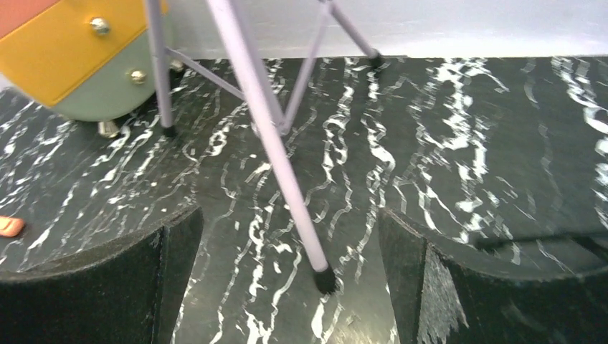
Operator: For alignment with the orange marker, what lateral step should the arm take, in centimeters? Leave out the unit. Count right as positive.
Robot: -36.7
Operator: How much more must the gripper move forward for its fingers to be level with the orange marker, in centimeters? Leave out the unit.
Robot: 12.7
